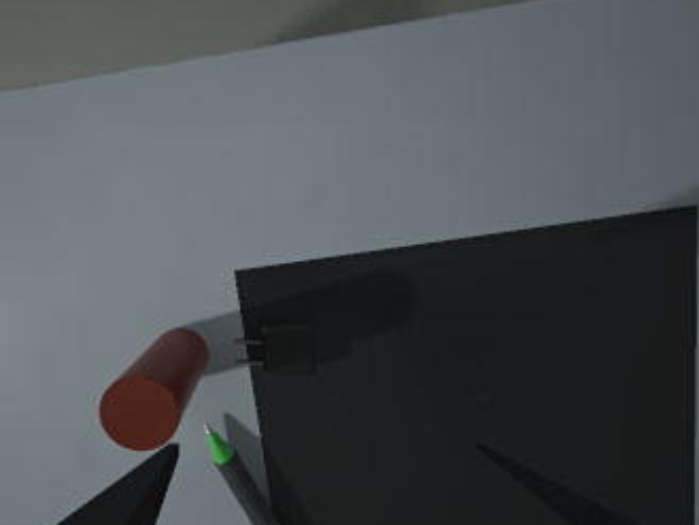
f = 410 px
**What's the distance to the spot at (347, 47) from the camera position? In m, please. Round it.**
0.24 m.

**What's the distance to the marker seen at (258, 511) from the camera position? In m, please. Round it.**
0.24 m.

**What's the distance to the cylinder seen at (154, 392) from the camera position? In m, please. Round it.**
0.16 m.

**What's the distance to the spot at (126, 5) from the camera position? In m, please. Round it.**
0.90 m.

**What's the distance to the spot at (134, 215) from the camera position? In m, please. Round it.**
0.22 m.

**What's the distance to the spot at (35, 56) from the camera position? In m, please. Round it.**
0.87 m.

